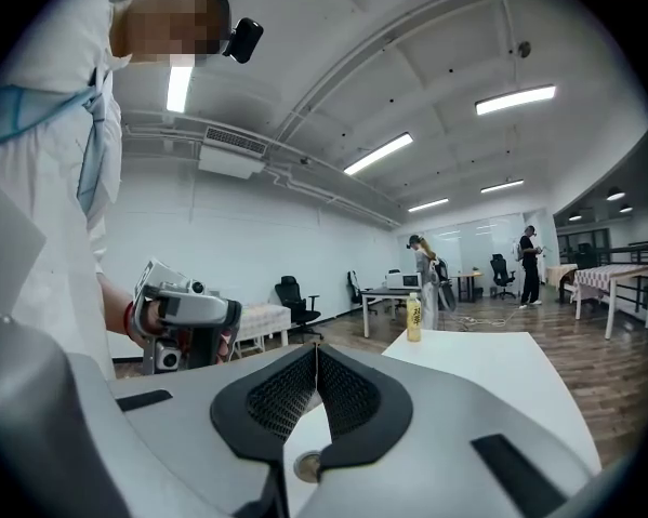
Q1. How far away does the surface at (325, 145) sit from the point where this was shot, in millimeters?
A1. Around 2801 millimeters.

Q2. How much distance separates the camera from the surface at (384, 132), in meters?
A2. The surface at (384, 132) sits about 2.512 meters away.

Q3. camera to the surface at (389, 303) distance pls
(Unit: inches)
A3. Around 185.4 inches.

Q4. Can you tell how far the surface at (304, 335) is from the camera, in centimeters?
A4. 269.1 centimeters.

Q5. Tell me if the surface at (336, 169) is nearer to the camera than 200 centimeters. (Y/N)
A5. N

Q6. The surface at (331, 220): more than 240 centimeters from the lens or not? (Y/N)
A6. Y

